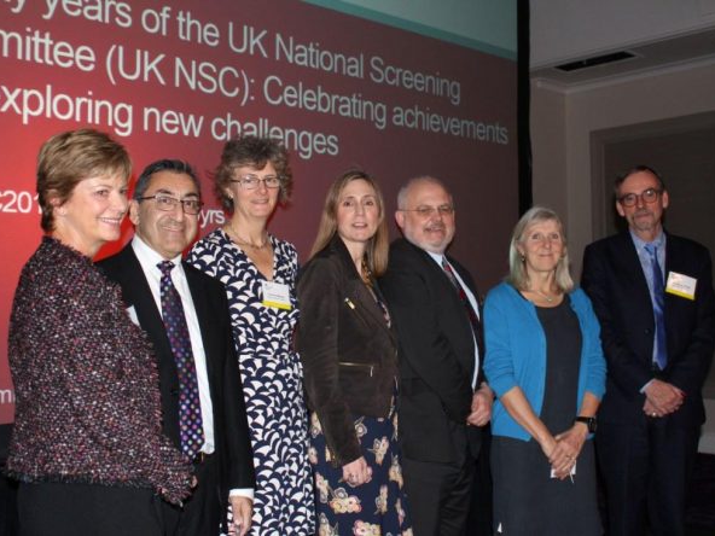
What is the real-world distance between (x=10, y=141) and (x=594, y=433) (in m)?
2.75

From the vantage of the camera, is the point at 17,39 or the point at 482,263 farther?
the point at 482,263

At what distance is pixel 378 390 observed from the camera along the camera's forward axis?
275 cm

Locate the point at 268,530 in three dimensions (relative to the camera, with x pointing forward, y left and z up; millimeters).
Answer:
(2588, 296, -877)

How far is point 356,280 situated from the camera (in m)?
2.84

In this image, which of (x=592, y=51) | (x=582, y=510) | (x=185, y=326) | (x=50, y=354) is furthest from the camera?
(x=592, y=51)

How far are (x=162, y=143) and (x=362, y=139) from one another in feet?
4.20

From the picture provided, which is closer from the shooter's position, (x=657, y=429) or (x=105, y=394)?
(x=105, y=394)

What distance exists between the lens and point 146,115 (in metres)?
3.43

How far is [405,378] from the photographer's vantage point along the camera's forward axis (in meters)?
3.03

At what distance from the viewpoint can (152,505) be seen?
70.9 inches

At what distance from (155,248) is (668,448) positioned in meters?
2.47

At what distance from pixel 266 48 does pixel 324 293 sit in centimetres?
172

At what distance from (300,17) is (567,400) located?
93.1 inches

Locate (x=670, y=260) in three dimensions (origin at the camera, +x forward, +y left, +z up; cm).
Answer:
(360, -145, 4)

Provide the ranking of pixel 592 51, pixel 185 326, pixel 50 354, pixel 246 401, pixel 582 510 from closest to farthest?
1. pixel 50 354
2. pixel 185 326
3. pixel 246 401
4. pixel 582 510
5. pixel 592 51

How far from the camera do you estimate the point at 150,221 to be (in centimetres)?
224

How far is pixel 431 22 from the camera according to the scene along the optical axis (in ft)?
15.8

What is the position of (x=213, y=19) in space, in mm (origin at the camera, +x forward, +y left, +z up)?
(3686, 687, 1181)

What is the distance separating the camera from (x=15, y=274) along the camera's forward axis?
3.05m

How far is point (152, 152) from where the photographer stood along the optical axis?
3.46 m

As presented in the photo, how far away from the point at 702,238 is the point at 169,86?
5311 mm

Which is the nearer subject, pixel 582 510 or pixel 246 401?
pixel 246 401
